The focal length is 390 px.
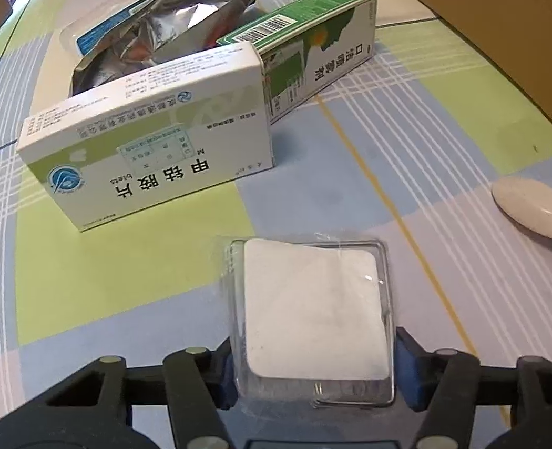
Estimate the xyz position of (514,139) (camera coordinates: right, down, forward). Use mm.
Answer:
(156, -59, 222)

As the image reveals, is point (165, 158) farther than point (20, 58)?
No

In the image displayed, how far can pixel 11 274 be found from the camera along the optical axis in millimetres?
201

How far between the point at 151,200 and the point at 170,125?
0.05 m

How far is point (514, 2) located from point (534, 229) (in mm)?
169

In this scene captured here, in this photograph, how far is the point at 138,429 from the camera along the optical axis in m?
0.15

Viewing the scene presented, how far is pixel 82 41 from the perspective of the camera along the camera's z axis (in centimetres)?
23.3

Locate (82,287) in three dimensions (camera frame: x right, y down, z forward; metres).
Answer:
(-0.105, 0.032, 0.193)

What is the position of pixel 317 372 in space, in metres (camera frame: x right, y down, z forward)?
(0.012, 0.046, 0.115)

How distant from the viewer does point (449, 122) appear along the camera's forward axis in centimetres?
23.1

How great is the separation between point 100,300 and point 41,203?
0.09 metres

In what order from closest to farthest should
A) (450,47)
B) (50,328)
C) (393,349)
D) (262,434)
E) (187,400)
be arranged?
(187,400)
(393,349)
(262,434)
(50,328)
(450,47)

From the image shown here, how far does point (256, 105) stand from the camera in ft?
0.59

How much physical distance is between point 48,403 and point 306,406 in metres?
0.07

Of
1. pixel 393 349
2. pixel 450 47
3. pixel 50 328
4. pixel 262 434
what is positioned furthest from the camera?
pixel 450 47

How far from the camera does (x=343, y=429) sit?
0.14 meters

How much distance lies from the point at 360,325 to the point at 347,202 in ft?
0.31

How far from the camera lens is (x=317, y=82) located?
246 millimetres

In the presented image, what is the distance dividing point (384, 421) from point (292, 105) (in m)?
0.19

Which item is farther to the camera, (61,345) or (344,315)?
(61,345)

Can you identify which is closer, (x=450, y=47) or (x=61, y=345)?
(x=61, y=345)

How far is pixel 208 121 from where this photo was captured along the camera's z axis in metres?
0.18

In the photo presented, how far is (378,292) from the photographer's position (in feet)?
0.41
